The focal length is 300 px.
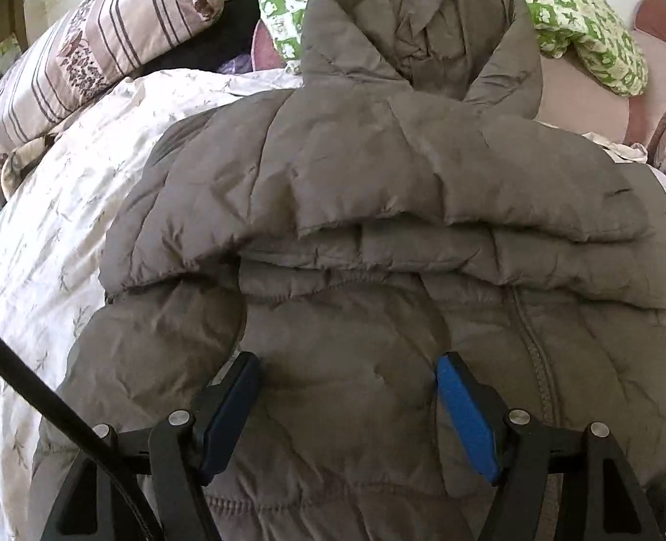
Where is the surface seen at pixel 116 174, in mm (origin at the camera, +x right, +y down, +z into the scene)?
(-260, -115, 276)

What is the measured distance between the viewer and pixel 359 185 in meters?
0.12

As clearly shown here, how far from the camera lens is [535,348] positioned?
0.12 m

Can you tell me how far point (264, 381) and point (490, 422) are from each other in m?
0.08

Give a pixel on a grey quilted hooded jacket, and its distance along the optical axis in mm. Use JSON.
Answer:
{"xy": [392, 254], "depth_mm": 134}

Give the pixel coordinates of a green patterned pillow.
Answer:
(582, 15)

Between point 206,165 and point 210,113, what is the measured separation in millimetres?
108

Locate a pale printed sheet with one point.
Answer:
[35,243]

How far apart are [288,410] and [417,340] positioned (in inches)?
2.37

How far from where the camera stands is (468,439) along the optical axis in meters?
0.07

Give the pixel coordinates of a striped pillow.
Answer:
(89, 58)

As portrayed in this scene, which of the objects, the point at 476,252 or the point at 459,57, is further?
the point at 459,57

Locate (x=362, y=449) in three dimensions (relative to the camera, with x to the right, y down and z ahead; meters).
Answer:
(0.009, 0.061, 0.089)

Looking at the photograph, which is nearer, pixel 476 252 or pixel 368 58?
pixel 476 252

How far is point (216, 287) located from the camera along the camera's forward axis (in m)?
0.14

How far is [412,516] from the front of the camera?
0.07 metres

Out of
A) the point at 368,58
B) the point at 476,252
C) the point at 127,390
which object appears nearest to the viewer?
the point at 127,390

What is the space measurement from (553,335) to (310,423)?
0.420 ft

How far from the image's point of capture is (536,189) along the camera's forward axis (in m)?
0.14

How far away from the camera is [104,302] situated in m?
0.17

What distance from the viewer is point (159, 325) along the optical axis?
0.12 metres
